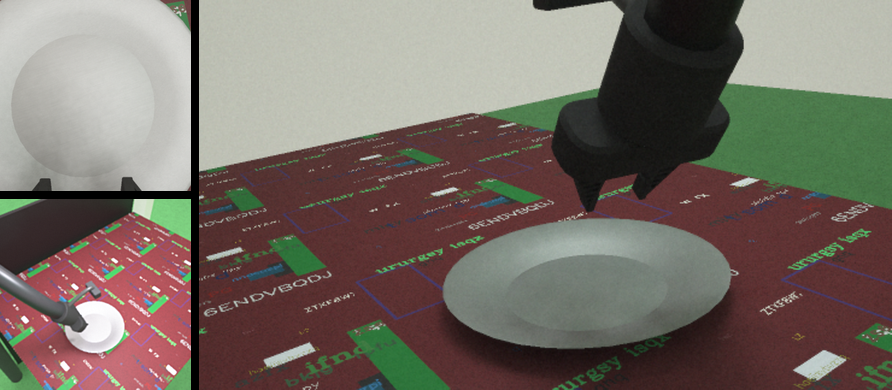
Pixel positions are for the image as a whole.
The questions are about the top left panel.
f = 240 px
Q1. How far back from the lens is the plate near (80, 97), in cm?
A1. ~23.5 centimeters.

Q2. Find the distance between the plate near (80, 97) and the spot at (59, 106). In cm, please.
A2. ~2.2 centimeters.

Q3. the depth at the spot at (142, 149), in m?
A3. ~0.232 meters.

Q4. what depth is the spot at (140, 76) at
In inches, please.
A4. ~9.4 inches.

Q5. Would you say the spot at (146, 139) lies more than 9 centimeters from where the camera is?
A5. Yes.

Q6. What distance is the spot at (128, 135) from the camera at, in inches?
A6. ~9.2 inches.

